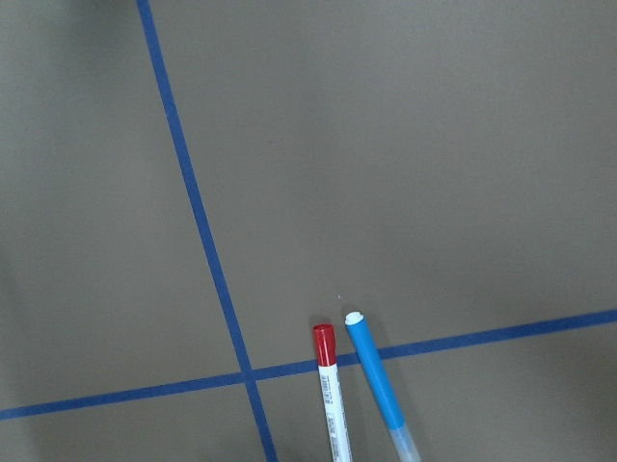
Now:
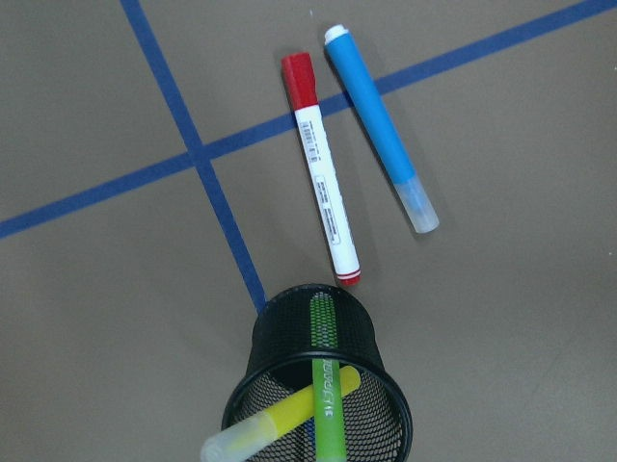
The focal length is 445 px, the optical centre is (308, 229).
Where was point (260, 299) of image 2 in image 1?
out of view
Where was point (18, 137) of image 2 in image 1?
[131, 342]
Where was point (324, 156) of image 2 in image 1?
[335, 401]
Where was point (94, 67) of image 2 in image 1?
[187, 308]
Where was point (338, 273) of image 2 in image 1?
out of view
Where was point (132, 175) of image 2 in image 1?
[201, 380]
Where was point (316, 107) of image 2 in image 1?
[334, 365]
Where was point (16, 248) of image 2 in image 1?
[117, 412]
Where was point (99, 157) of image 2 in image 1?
[181, 365]
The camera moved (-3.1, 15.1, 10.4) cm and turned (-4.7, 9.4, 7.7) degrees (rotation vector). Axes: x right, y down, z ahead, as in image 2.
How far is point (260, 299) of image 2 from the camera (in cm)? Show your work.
In image 1: out of view, so can't triangulate
Estimated depth ≈ 29.6 cm
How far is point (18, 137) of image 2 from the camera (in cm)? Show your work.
In image 1: (131, 342)
Lens distortion: small
With the camera's turn undone = (131, 342) rotated by (4.7, -9.4, -7.7) degrees = (61, 340)
Disparity in y = 340 − 137 = 203 px
Pixels from centre = 340 − 229 = 111 px
Depth = (focal length × move down − pixels from centre × move ahead) / disparity = (445 × 15.1 − 111 × 10.4) / 203 = (6719.5 − 1154.4) / 203 = 5565.1 / 203 = 27.4 cm
